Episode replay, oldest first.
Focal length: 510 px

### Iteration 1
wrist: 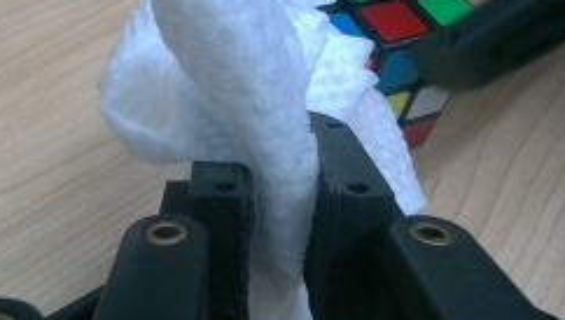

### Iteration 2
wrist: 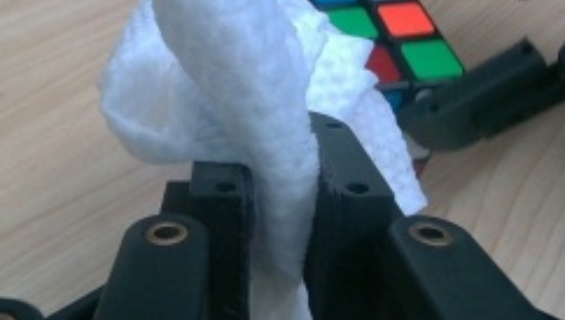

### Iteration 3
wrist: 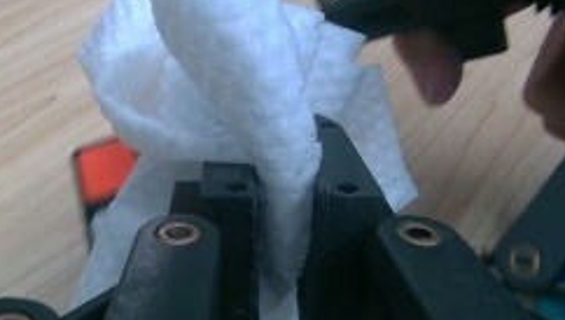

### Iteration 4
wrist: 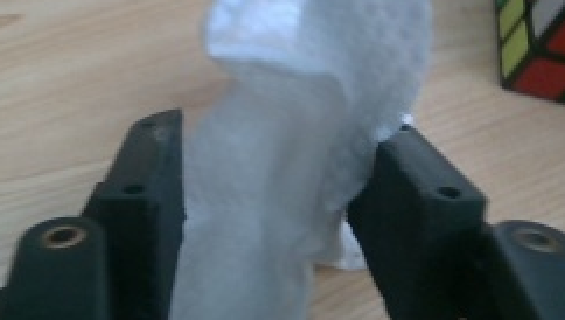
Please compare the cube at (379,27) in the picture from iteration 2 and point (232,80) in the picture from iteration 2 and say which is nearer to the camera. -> Point (232,80) in the picture from iteration 2.
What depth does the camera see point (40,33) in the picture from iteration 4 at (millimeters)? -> About 156 mm.
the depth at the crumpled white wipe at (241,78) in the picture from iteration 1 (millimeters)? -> About 75 mm.
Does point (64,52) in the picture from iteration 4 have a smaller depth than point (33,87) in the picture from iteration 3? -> Yes.
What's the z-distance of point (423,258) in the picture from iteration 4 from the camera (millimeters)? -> About 74 mm.
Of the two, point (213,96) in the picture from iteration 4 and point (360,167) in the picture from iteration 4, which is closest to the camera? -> Point (360,167) in the picture from iteration 4.
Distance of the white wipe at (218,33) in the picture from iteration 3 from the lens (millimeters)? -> About 70 mm.
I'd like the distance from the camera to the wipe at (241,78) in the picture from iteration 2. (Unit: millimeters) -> About 74 mm.
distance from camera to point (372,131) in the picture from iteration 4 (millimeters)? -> About 90 mm.
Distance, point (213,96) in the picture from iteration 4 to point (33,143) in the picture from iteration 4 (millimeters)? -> About 54 mm.
